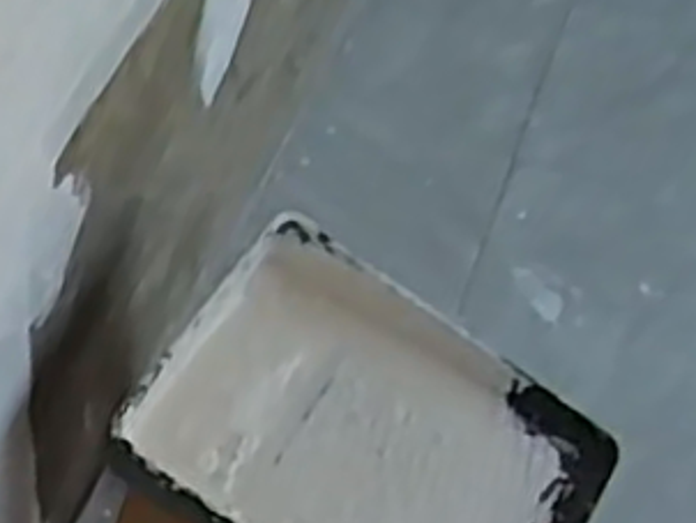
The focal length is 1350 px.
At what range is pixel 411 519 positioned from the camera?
1.069 meters

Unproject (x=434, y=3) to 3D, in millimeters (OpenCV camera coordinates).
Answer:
(127, -383, 2038)

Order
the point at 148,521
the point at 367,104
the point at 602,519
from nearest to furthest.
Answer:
the point at 148,521 < the point at 602,519 < the point at 367,104

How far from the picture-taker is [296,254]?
113.8 cm

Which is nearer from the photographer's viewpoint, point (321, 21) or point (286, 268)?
point (286, 268)

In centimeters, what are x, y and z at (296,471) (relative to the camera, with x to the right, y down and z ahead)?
(-4.1, 16.7, 107.3)

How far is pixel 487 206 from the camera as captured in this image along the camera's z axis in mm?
1839

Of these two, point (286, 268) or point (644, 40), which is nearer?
point (286, 268)

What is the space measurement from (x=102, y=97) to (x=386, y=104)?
0.989 meters

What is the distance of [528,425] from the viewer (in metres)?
1.134

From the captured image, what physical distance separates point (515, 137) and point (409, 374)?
848 mm

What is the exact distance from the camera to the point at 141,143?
1.111m

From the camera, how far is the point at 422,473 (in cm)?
109.2

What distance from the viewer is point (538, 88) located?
1.972 meters

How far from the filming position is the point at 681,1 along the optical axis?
2126mm

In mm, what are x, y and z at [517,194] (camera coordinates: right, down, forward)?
(226, -90, 1853)

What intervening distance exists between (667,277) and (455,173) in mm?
310

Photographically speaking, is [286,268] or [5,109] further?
[286,268]

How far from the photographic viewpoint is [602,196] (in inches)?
73.36

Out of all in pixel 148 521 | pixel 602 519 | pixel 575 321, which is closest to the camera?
pixel 148 521

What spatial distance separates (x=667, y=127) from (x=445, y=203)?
0.352 m

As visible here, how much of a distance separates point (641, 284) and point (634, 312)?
0.045 metres

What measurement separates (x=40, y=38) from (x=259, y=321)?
0.397 meters
